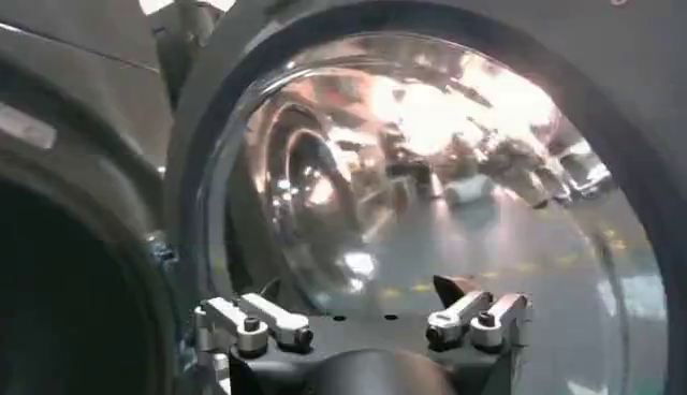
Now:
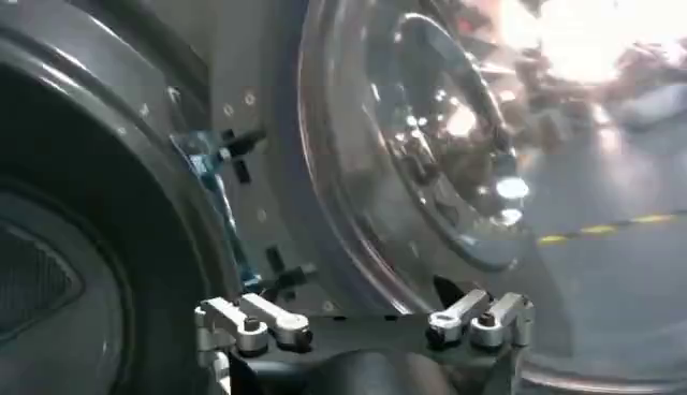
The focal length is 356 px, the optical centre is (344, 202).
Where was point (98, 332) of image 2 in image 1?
out of view
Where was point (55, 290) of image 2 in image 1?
out of view
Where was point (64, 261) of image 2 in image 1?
out of view
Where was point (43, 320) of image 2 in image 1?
out of view
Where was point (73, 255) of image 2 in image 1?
out of view
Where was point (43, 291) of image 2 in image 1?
out of view
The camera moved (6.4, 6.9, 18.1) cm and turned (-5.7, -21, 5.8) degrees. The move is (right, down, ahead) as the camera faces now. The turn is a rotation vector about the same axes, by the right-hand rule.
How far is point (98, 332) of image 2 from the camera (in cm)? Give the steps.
In image 1: out of view, so can't triangulate
Estimated depth ≈ 76.0 cm
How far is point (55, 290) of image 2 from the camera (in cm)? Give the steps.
In image 1: out of view, so can't triangulate
Estimated depth ≈ 73.1 cm
